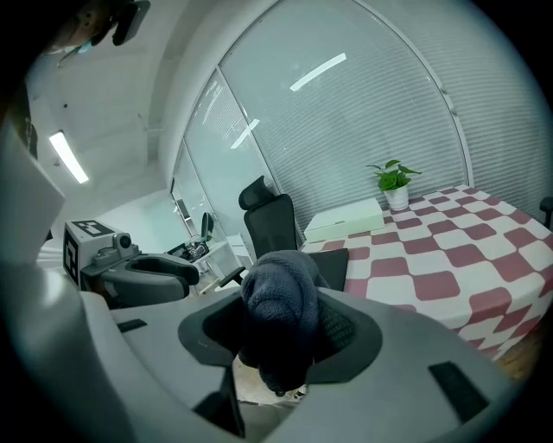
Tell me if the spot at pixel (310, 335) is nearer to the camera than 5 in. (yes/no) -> yes
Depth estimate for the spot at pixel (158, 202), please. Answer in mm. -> Close to 2645 mm.
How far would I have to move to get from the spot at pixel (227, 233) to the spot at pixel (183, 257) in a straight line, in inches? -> I get 25.1 in.
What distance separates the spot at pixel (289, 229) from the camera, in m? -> Depth: 0.790 m.
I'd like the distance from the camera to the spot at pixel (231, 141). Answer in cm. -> Somewhere near 99.2 cm.
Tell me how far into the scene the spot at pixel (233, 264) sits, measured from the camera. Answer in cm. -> 184.3 cm from the camera.
